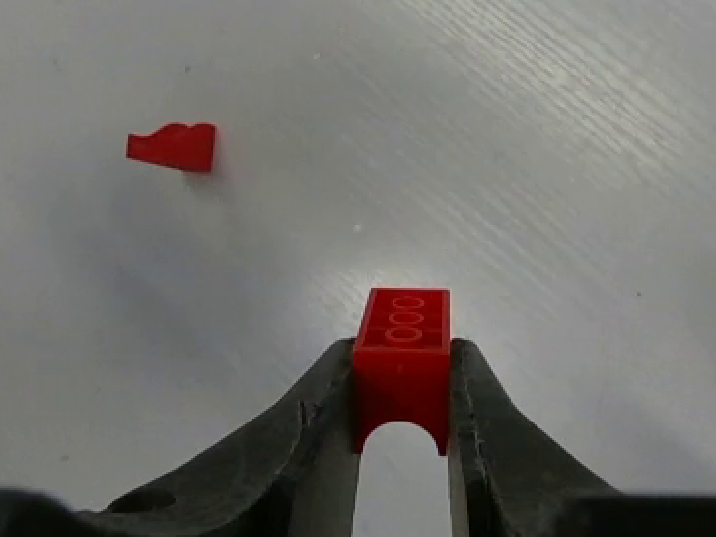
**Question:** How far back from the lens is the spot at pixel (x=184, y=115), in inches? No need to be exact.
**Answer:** 13 in.

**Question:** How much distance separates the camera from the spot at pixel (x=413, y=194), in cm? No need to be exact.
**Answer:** 28 cm.

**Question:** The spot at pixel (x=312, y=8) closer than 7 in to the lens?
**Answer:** No.

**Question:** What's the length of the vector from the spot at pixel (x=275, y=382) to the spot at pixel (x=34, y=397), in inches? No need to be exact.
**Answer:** 5 in.

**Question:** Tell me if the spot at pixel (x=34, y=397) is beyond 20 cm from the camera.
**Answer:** Yes.

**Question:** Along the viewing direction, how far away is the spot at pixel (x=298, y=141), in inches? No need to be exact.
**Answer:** 12 in.

